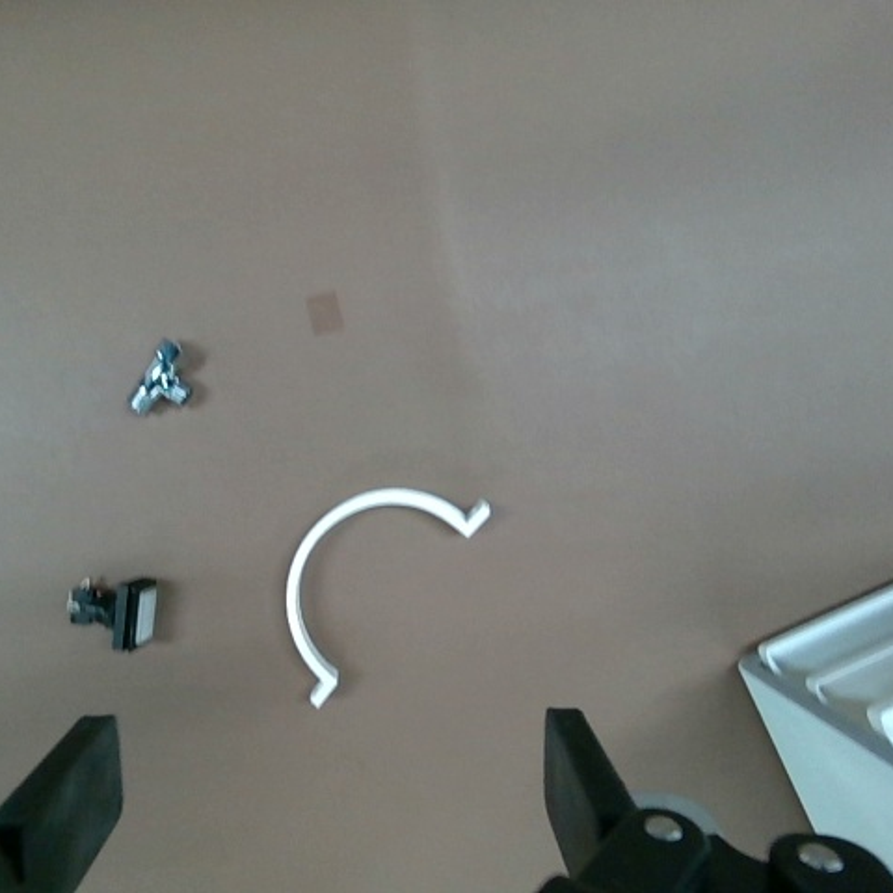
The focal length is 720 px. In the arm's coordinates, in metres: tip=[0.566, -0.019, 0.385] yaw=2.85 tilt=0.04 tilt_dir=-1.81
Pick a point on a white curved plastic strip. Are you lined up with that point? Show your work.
White curved plastic strip: pixel (395, 497)
Spot straight below the gripper: (370, 510)
Error right in the image ≈ 0.019 m
Error up in the image ≈ 0.010 m
Image right, in the arm's axes = (cos(yaw), sin(yaw)) = (cos(2.85), sin(2.85)) = (-0.958, 0.287)
Image up, in the arm's axes = (-sin(yaw), cos(yaw)) = (-0.287, -0.958)
Move = error right × image right + error up × image up = 0.019 × (-0.958, 0.287) + 0.010 × (-0.287, -0.958) = (-0.021, -0.004) m
New position = tip + move = (0.566, -0.019) + (-0.021, -0.004) = (0.545, -0.023) m
Length of the move = √((-0.021)² + (-0.004)²) = 0.021 m
Lined up (within 0.02 m)? 0.021 ≥ 0.02, so no
